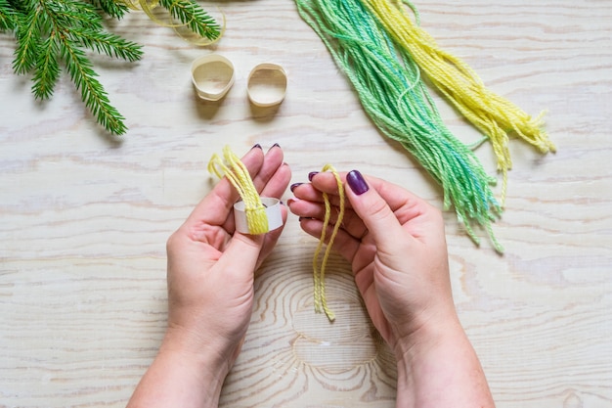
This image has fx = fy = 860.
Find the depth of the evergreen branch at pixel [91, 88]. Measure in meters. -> 0.765 m
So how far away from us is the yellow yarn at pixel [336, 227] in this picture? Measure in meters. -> 0.749 m
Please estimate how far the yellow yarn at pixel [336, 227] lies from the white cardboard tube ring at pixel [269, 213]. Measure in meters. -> 0.065 m
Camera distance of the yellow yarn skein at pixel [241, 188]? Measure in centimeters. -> 72.9 cm
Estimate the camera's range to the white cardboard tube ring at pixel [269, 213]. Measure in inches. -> 28.5 in
